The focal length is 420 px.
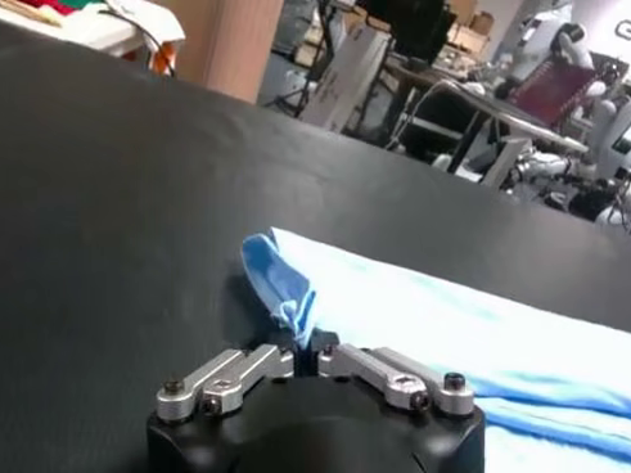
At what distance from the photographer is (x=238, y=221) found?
316mm

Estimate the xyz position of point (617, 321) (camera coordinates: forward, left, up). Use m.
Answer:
(0.414, -0.282, -0.080)

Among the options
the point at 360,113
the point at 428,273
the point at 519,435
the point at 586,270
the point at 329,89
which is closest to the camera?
the point at 519,435

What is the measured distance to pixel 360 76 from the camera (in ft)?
7.724

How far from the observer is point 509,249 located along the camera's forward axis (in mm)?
465

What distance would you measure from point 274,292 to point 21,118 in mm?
259

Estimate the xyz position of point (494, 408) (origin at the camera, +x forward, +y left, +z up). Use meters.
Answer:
(0.222, -0.091, -0.088)

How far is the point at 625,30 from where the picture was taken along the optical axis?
5743 millimetres

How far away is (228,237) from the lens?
29.6 centimetres

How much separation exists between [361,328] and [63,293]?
0.171 meters

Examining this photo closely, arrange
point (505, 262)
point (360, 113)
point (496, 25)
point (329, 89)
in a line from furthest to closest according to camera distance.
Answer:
point (496, 25) → point (329, 89) → point (360, 113) → point (505, 262)

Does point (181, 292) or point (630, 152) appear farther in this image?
point (630, 152)

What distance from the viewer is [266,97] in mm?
3721

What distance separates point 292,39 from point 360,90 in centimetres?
348.4

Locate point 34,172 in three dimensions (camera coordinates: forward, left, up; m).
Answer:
(0.273, 0.192, 0.043)

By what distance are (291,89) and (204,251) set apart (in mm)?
3895

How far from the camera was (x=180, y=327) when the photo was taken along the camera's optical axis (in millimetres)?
214

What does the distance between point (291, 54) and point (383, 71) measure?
137.17 inches

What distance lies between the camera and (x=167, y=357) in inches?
7.71

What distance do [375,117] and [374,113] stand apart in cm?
2.6

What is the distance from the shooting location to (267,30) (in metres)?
1.339

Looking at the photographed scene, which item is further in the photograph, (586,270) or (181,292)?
(586,270)

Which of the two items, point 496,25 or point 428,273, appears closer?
point 428,273
